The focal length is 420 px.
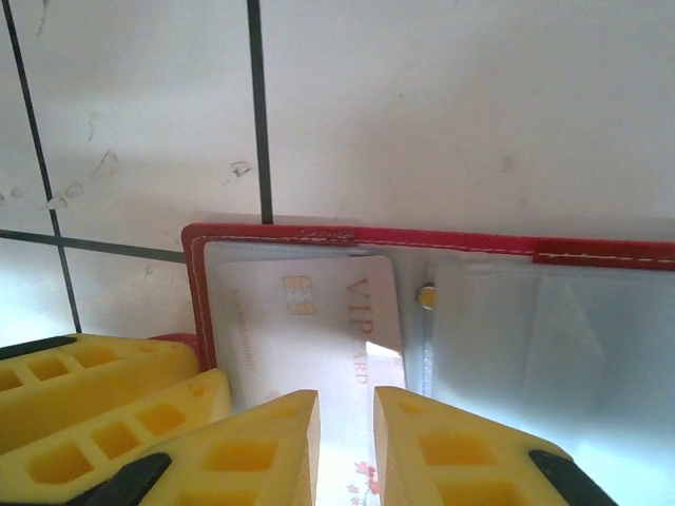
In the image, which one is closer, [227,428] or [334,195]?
[227,428]

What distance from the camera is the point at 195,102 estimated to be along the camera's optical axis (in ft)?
0.40

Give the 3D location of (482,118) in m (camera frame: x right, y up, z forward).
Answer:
(0.032, 0.031, 0.092)

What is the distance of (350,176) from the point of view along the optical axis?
10.8cm

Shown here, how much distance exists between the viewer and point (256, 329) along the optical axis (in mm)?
124

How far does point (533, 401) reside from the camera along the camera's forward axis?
96 millimetres

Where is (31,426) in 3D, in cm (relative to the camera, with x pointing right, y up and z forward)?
(-7.7, -4.2, 10.3)

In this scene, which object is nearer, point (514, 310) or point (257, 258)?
point (514, 310)

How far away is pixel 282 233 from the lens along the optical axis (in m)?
0.12

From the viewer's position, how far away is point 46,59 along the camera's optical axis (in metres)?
0.14

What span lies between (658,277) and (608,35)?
4.8 centimetres

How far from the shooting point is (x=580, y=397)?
0.300ft

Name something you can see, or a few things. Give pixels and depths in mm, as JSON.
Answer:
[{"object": "brass snap", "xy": [425, 297], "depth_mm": 101}]

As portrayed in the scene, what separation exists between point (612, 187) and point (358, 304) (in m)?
0.06

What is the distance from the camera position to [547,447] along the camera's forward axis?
0.209 ft

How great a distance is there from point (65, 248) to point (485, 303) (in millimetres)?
159

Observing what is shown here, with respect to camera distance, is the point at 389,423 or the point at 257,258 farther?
the point at 257,258
